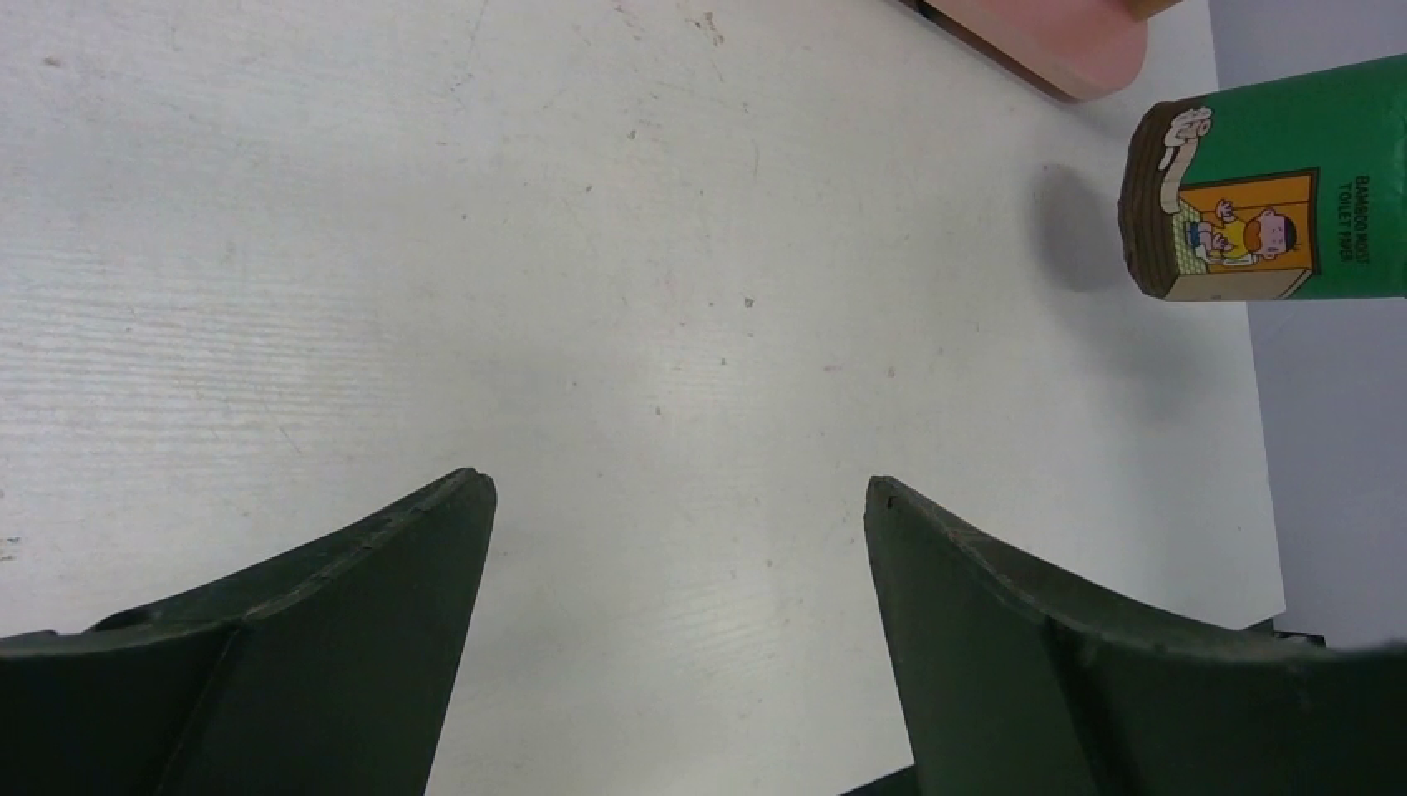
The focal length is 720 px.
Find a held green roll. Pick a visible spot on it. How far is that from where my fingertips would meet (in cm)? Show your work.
Where the fingertips would meet: at (674, 488), depth: about 14.9 cm
Held green roll: at (1270, 179), depth: about 34.0 cm
Ahead = object depth - fingertip depth = 34.0 - 14.9 = 19.1 cm
Right of the fingertips: about 27.9 cm
Down from the fingertips: about -12.6 cm
Straight-line distance = sqrt(ahead^2 + right^2 + down^2) = sqrt(19.1^2 + 27.9^2 + (-12.6)^2) = 36.1 cm
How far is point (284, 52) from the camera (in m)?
0.226
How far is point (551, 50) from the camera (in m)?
0.279
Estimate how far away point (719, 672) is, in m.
0.292
